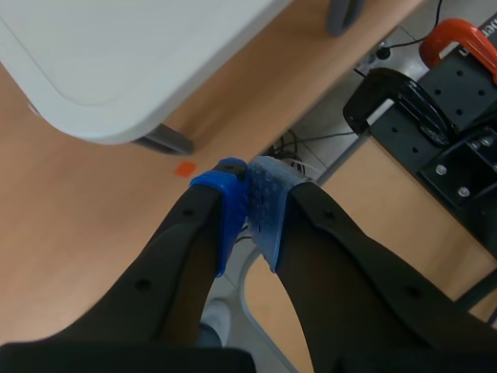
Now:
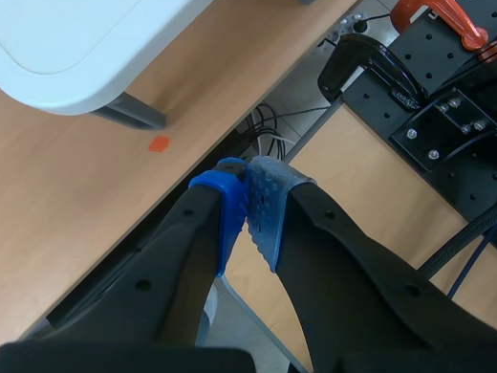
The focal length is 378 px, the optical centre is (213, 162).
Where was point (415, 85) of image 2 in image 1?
[445, 121]
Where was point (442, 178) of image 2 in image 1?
[472, 216]
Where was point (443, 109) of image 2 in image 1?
[475, 147]
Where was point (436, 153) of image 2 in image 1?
[466, 190]
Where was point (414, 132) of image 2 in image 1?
[443, 168]
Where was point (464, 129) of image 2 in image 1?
[496, 168]
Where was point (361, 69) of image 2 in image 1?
[390, 102]
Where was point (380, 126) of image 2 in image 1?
[409, 161]
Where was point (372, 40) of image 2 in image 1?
[401, 75]
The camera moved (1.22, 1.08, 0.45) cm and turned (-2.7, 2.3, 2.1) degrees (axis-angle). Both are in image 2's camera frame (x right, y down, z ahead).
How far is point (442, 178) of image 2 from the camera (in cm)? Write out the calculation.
Same point in image 1: (472, 216)
Lens distortion: small
With the camera's turn undone = (472, 216) rotated by (2.7, -2.3, -2.1) degrees = (451, 188)
Parallax in y = 188 - 178 = 10 px
Pixels from centre = 188 - 162 = 26 px
Depth = (focal length * move down - pixels from centre * move ahead) / parallax = (378 * 1.08 - 26 * 0.45) / 10 = (408.24 - 11.7) / 10 = 396.54 / 10 = 39.7 cm
